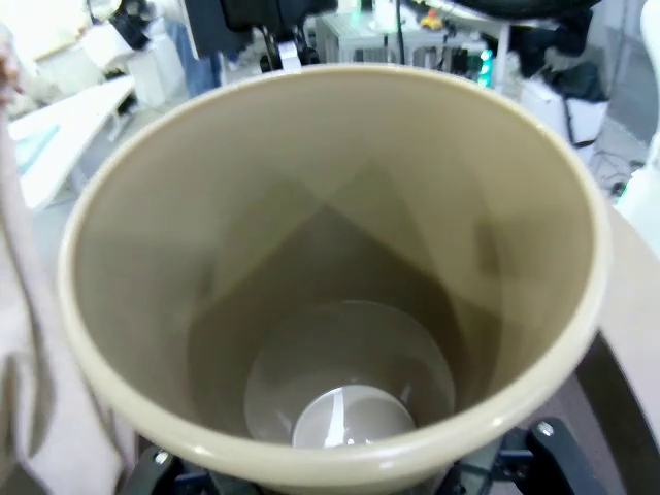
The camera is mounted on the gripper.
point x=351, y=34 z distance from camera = 1519 millimeters.
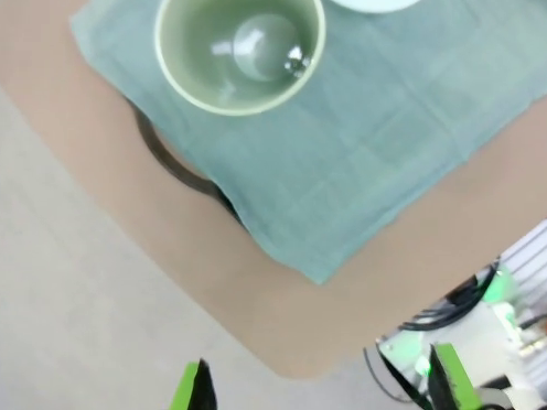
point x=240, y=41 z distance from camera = 337 millimeters.
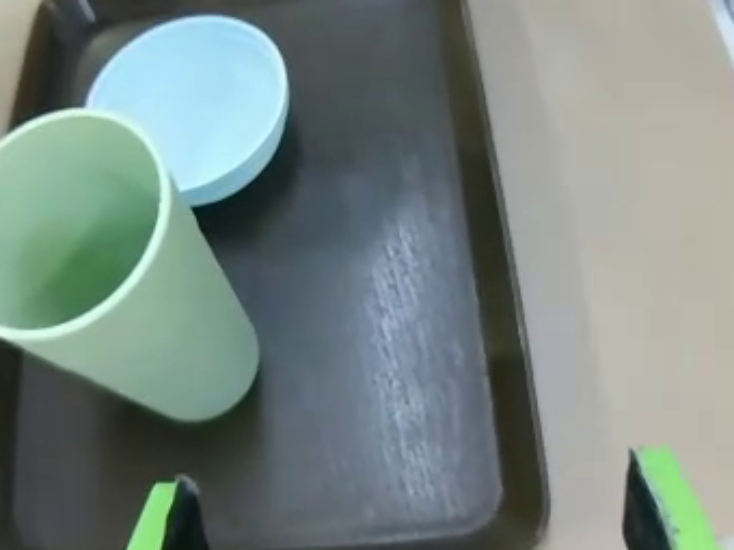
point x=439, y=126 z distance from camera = 434 millimeters.
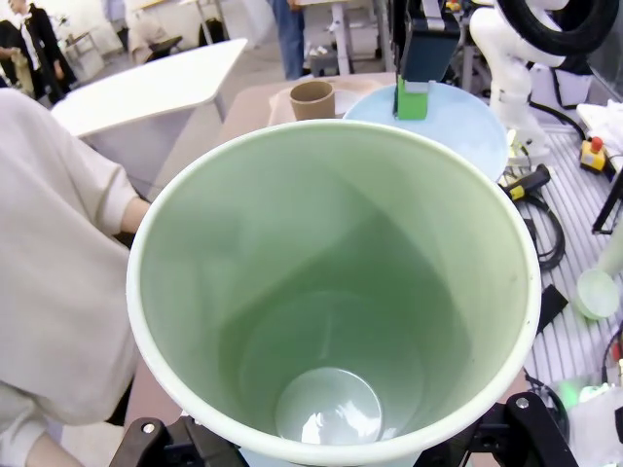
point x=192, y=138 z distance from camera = 2479 millimeters.
